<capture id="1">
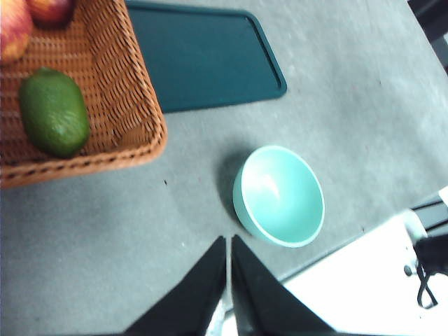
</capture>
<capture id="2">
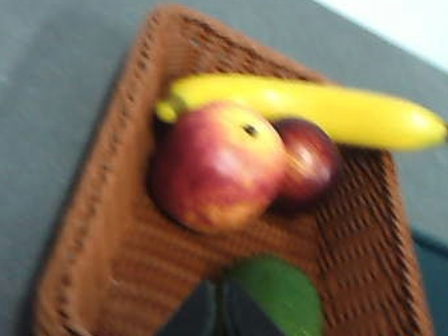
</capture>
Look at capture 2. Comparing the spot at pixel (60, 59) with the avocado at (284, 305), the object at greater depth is the spot at pixel (60, 59).
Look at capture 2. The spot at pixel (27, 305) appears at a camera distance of 28 centimetres.
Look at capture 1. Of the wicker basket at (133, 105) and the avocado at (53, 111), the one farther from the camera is the wicker basket.
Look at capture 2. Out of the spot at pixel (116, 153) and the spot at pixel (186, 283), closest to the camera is the spot at pixel (116, 153).
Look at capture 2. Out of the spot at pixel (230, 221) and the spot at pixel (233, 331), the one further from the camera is the spot at pixel (230, 221).
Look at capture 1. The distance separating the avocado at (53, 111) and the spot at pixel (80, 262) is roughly 13 centimetres.
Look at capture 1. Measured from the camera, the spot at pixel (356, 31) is 71 centimetres away.
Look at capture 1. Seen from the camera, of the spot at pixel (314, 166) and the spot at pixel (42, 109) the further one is the spot at pixel (314, 166).
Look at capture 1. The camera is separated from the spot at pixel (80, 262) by 29 centimetres.
